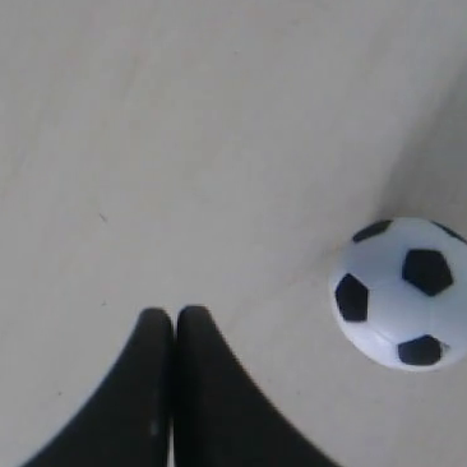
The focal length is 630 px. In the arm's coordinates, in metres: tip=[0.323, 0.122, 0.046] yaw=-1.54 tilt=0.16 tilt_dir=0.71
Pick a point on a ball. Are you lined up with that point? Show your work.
Ball: at (411, 292)
Going straight down, the gripper lands at: (194, 259)
Gap right in the picture ≈ 0.047 m
Gap up in the picture ≈ 0.008 m (as if seen from straight overhead; perspective puts the point's pixel below the landing spot)
Picture right, in the arm's axes = (cos(yaw), sin(yaw)) = (cos(-1.54), sin(-1.54)) = (0.031, -1.000)
Picture up, in the arm's axes = (-sin(yaw), cos(yaw)) = (1.000, 0.031)
Move = gap right · picture right + gap up · picture up = 0.047 · (0.031, -1.000) + 0.008 · (1.000, 0.031) = (0.009, -0.047) m
Goal = tip + move = (0.323, 0.122) + (0.009, -0.047) = (0.332, 0.075) m
Length of the move = √(0.009² + (-0.047)²) = 0.048 m
Lined up (within 0.02 m)? 0.048 ≥ 0.02, so no
